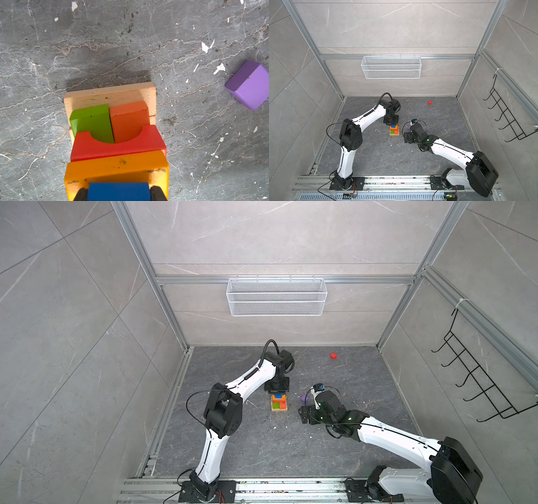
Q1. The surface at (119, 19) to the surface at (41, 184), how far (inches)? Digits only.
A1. 7

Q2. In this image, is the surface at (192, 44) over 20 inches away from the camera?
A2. no

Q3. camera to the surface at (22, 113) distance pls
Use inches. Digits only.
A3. 6

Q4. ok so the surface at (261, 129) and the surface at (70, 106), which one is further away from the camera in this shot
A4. surface at (261, 129)

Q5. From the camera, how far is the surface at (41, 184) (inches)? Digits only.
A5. 7

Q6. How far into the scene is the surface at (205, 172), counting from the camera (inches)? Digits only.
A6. 8

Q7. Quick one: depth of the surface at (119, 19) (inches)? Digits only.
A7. 6

